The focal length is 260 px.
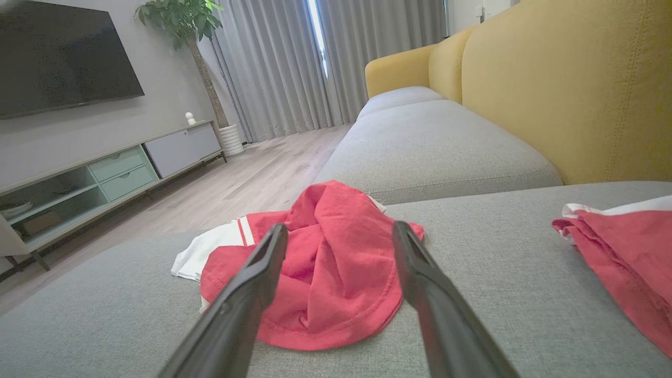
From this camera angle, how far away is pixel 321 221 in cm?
26.2

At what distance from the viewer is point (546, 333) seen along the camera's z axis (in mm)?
174

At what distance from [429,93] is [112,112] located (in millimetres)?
2583

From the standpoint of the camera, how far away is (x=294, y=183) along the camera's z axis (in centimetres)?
181.9

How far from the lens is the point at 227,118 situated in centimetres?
356.1

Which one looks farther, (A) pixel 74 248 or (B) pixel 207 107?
(B) pixel 207 107

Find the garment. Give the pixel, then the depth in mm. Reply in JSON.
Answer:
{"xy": [325, 273], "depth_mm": 228}

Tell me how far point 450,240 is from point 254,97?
3.968 metres

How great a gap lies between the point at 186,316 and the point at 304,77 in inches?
145.40

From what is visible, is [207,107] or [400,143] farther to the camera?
[207,107]

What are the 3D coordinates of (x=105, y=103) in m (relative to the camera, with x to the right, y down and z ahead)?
(-1.953, -0.901, 2.114)

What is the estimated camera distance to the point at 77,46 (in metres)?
1.845

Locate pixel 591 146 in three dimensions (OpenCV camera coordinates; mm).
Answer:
(468, -117, 456)

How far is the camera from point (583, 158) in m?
0.477

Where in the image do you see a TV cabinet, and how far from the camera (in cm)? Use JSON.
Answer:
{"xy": [105, 173], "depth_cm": 181.6}

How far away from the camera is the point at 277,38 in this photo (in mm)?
3272

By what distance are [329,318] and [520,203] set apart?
11.45 inches

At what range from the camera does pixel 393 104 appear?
156.5 cm

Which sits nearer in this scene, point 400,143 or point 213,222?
point 400,143
